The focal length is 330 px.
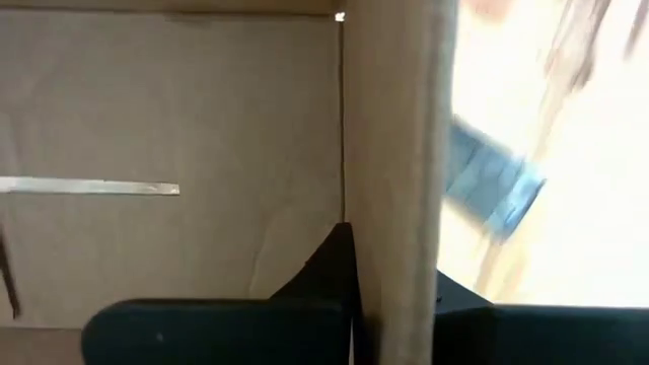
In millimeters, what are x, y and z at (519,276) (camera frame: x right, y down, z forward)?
(150, 70, 254)

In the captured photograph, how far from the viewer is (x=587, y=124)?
27.4 cm

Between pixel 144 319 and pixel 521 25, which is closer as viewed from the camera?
pixel 144 319

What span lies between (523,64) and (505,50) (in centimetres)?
2.0

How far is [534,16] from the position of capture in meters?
0.289

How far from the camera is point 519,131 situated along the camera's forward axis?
0.273 meters

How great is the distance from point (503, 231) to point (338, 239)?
0.714ft

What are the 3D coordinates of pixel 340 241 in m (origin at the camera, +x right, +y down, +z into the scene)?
(0.004, 0.015, 0.089)

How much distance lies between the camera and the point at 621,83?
0.280 m

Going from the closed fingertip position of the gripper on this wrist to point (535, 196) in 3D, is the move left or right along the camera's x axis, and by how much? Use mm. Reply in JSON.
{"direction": "right", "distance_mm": 159}

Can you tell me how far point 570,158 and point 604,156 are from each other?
0.096 ft

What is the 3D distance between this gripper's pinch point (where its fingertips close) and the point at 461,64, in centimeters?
23.7

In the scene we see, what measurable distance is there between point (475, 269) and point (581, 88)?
7.19 inches

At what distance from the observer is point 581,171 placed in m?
0.268

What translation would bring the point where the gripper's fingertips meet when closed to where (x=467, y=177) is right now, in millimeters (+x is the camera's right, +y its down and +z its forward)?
(104, -26, 156)

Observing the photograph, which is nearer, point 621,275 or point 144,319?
point 144,319

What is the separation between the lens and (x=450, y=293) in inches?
2.48

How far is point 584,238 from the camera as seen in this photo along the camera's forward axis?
10.21 inches

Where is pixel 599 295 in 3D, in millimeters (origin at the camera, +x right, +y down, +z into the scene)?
(211, 85, 252)

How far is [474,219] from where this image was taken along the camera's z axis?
26.0cm

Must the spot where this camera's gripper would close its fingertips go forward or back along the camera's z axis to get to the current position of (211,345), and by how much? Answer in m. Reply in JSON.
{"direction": "back", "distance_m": 0.074}

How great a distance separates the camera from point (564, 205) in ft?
0.865

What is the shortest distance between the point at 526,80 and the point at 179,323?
32.6 cm

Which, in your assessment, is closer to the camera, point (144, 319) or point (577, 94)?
point (144, 319)

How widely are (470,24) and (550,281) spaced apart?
22.5 cm
